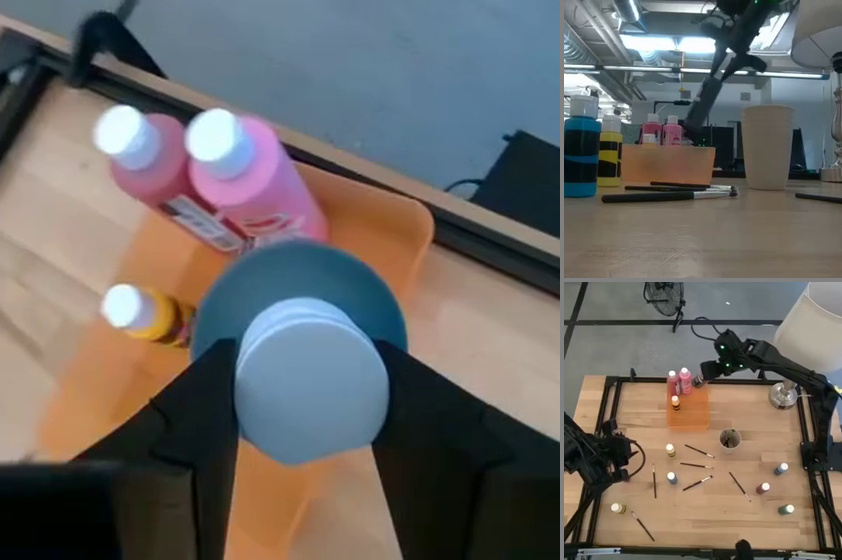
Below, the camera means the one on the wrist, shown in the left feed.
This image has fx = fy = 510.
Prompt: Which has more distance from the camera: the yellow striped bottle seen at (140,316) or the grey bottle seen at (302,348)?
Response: the yellow striped bottle

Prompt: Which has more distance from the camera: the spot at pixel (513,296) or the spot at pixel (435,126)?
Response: the spot at pixel (435,126)

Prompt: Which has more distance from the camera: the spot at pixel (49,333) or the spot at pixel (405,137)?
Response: the spot at pixel (405,137)

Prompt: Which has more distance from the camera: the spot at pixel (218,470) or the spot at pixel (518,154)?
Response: the spot at pixel (518,154)

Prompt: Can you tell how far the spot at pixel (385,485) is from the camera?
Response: 3.6 in

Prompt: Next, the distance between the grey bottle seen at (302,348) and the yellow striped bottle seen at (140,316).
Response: 9.2 in

